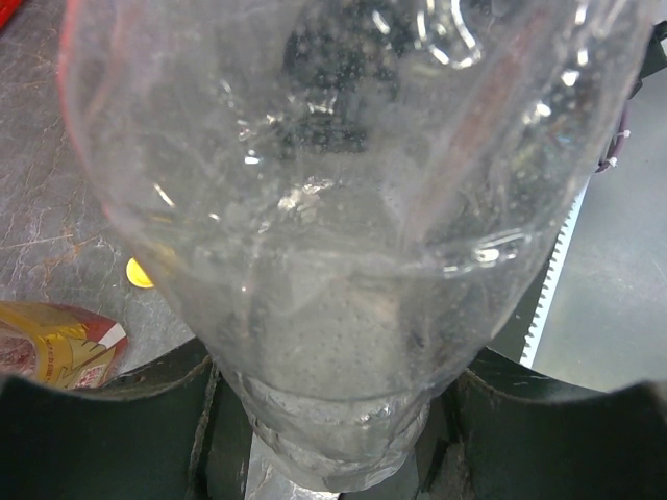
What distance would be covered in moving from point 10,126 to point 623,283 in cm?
62.6

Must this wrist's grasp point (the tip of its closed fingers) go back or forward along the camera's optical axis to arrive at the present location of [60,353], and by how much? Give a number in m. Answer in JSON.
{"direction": "forward", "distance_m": 0.075}

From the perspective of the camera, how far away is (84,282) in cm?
34.2

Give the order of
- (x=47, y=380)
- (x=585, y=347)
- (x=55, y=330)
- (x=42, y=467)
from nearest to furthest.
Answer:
(x=42, y=467)
(x=47, y=380)
(x=55, y=330)
(x=585, y=347)

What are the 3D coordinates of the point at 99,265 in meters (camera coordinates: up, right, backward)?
(-0.012, -0.206, -0.347)

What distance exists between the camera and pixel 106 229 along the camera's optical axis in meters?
0.35

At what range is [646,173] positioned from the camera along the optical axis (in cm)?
48.6

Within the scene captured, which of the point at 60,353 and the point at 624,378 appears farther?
the point at 624,378

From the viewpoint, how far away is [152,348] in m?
0.34

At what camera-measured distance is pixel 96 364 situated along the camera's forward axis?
273mm

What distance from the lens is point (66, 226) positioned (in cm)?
34.8

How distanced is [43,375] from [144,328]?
0.14 metres

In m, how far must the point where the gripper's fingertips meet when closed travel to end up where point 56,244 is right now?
0.31

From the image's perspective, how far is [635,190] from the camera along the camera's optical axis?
476 millimetres

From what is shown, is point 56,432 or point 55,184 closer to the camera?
point 56,432

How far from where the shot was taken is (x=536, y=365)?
0.40 m

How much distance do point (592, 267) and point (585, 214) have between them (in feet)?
0.20

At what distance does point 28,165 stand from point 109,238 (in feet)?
0.32

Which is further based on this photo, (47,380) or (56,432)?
(47,380)

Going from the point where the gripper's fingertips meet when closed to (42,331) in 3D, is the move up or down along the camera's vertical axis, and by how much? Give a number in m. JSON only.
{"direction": "down", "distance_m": 0.024}

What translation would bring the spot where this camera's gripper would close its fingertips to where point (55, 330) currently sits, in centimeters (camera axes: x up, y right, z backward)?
(-2.6, -16.2, -8.4)

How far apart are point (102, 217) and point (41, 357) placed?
0.18 meters

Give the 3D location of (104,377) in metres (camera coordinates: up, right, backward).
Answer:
(-0.095, -0.177, -0.305)

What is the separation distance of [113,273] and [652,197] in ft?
1.93

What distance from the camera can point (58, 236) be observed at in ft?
1.13

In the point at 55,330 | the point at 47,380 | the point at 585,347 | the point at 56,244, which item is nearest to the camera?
the point at 47,380

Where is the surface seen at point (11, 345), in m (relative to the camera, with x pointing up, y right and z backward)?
(-0.046, -0.160, -0.197)
